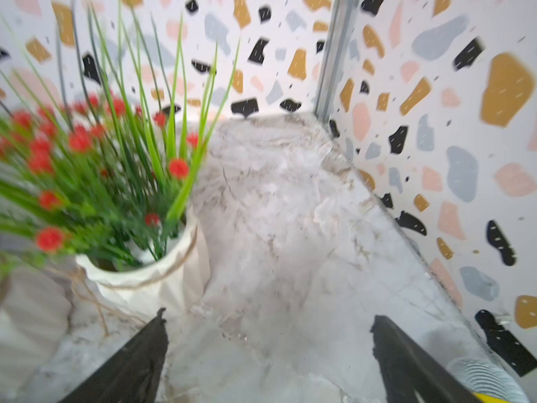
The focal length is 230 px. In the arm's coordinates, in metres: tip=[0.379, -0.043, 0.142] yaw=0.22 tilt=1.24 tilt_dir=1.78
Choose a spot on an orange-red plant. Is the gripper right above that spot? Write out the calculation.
Orange-red plant: at (148, 279)
Where the gripper would land: (265, 382)
Gap right in the image ~ -0.086 m
Gap up in the image ~ 0.044 m
Image right, in the arm's axes = (cos(yaw), sin(yaw)) = (cos(0.22), sin(0.22)) = (0.976, 0.218)
Image up, in the arm's axes = (-sin(yaw), cos(yaw)) = (-0.218, 0.976)
Move = gap right * image right + gap up * image up = -0.086 * (0.976, 0.218) + 0.044 * (-0.218, 0.976) = (-0.094, 0.024) m
Target = tip + move = (0.379, -0.043) + (-0.094, 0.024) = (0.285, -0.019) m
Distance to move = sqrt((-0.094)**2 + 0.024**2) = 0.097 m
Lined up (within 0.02 m)? 0.097 >= 0.02, so no
